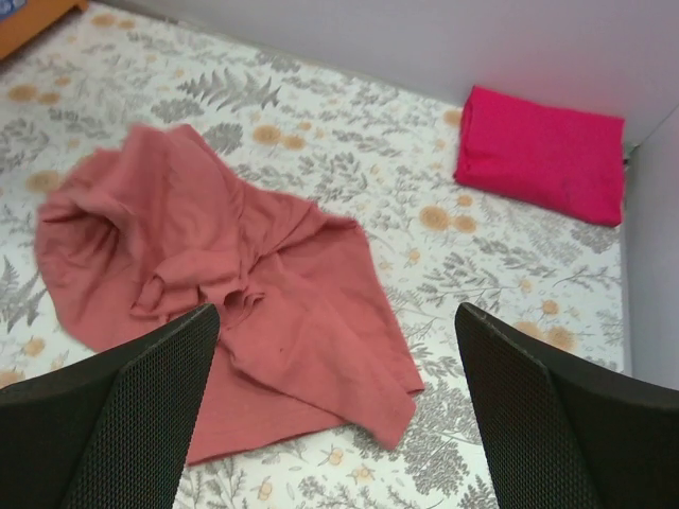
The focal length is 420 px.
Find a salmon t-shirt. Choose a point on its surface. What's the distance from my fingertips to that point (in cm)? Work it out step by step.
Where the fingertips would meet: at (336, 313), depth ≈ 14.9 cm
Salmon t-shirt: at (244, 297), depth ≈ 43.5 cm
Forward = object depth - fingertip depth = 43.5 - 14.9 = 28.6 cm
Right of the fingertips ≈ -9.8 cm
Down from the fingertips ≈ 2.1 cm
Straight-line distance = sqrt(forward^2 + right^2 + down^2) = sqrt(28.6^2 + (-9.8)^2 + 2.1^2) = 30.3 cm
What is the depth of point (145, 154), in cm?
45.5
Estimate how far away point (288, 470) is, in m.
0.377
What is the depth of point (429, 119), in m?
0.637
